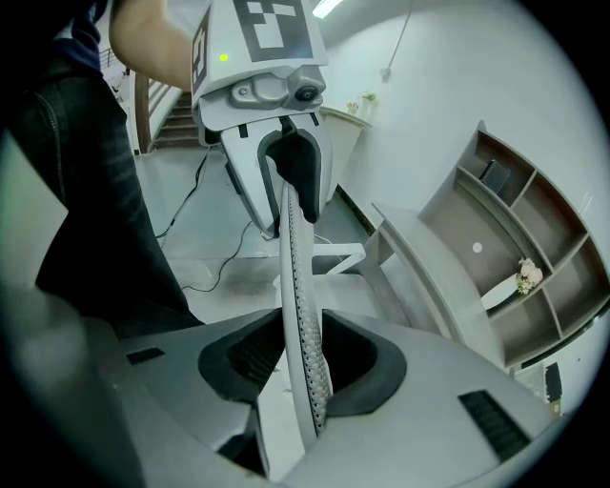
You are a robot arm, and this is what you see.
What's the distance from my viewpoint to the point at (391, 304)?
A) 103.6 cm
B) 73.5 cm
B
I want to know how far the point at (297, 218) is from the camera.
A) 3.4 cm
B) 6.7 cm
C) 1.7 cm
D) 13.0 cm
D
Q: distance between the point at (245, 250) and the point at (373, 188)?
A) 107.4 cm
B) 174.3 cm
A
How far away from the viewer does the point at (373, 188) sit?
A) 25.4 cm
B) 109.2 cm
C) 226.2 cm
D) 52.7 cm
B
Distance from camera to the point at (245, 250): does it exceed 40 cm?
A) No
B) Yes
B
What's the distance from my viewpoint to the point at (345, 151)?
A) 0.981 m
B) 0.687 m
A
